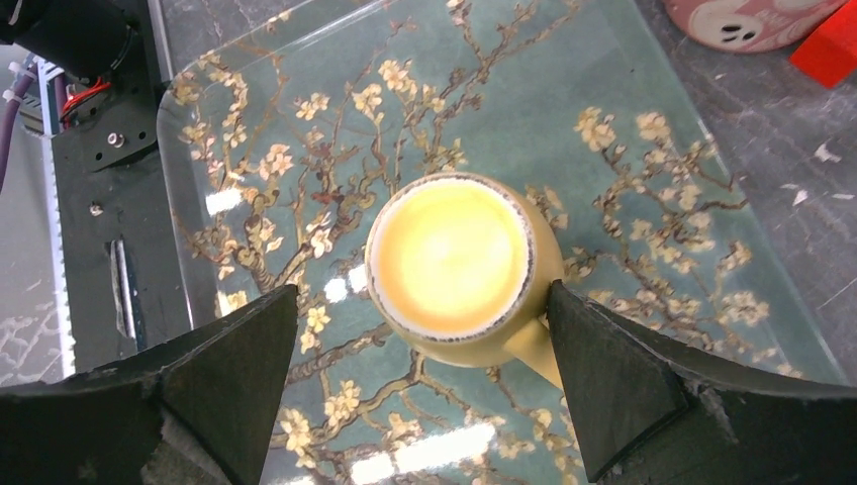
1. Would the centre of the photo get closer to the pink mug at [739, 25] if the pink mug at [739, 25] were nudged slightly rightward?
No.
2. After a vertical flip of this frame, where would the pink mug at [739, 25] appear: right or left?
Right.
